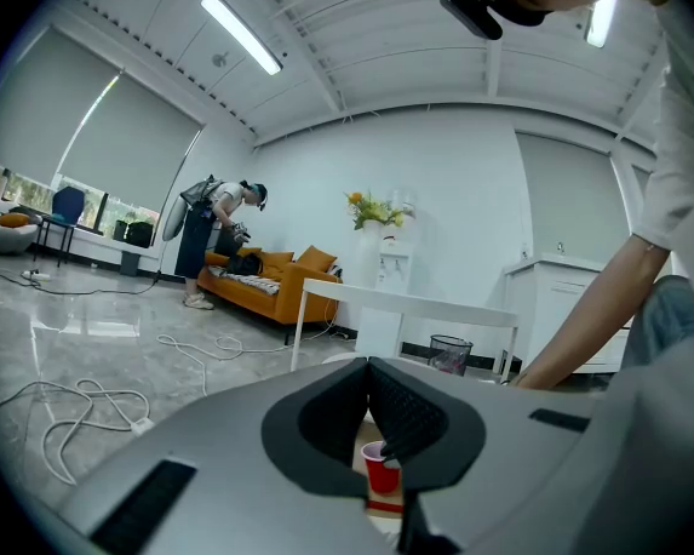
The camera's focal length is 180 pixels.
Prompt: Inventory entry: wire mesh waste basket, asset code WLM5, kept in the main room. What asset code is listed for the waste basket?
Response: WLM5

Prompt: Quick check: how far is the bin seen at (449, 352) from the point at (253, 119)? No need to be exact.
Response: 4.1 meters

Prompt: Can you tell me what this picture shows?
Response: A wide-angle view from behind a gripper shows a bright room with a sofa, a table, flowers, loose cables on a shiny floor, a person with a backpack leaning over, and another person's arm at the right.

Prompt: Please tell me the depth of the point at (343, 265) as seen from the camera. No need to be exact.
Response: 1.7 meters

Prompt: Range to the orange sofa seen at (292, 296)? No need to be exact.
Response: 1.2 meters

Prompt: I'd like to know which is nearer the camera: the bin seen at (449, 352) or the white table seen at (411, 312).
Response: the white table

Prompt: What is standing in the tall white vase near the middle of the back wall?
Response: A bunch of flowers

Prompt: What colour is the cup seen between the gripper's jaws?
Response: Red

